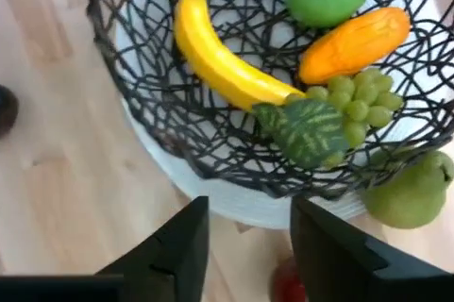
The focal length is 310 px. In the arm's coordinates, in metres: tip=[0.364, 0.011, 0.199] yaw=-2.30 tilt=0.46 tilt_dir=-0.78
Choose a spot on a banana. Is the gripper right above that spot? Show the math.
Banana: pixel (243, 83)
Spot straight below the gripper: (231, 200)
Offset right in the picture ≈ 0.007 m
Offset up in the picture ≈ 0.104 m
Picture right, in the arm's axes = (cos(yaw), sin(yaw)) = (cos(-2.30), sin(-2.30)) = (-0.666, -0.746)
Picture up, in the arm's axes = (-sin(yaw), cos(yaw)) = (0.746, -0.666)
Move = offset right × picture right + offset up × picture up = 0.007 × (-0.666, -0.746) + 0.104 × (0.746, -0.666) = (0.073, -0.074) m
Target = tip + move = (0.364, 0.011) + (0.073, -0.074) = (0.437, -0.063) m
Distance to move = √(0.073² + (-0.074)²) = 0.104 m
Lined up (within 0.02 m)? 0.104 ≥ 0.02, so no
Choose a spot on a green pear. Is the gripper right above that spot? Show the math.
Green pear: pixel (404, 203)
Spot straight below the gripper: (231, 200)
Offset right in the picture ≈ 0.149 m
Offset up in the picture ≈ -0.001 m
Picture right, in the arm's axes = (cos(yaw), sin(yaw)) = (cos(-2.30), sin(-2.30)) = (-0.666, -0.746)
Picture up, in the arm's axes = (-sin(yaw), cos(yaw)) = (0.746, -0.666)
Move = offset right × picture right + offset up × picture up = 0.149 × (-0.666, -0.746) + (-0.001) × (0.746, -0.666) = (-0.100, -0.110) m
Target = tip + move = (0.364, 0.011) + (-0.100, -0.110) = (0.264, -0.099) m
Distance to move = √((-0.100)² + (-0.110)²) = 0.149 m
Lined up (within 0.02 m)? 0.149 ≥ 0.02, so no
